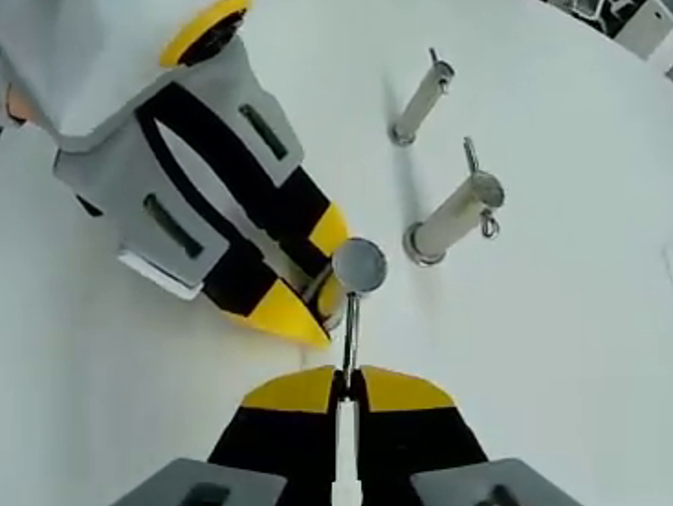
Question: Can you tell me which is farther away, the spot at pixel (98,114) or the spot at pixel (345,123)?
Answer: The spot at pixel (345,123)

Question: Answer this for the image: the spot at pixel (164,464) closer to the camera than the spot at pixel (529,250)?
Answer: Yep

Question: Which one is deeper in the image, the spot at pixel (397,332) or the spot at pixel (521,230)?
Answer: The spot at pixel (521,230)

Question: Tell me how far into the scene the spot at pixel (297,351) sits, measured from the camera.
Answer: 7.0 inches

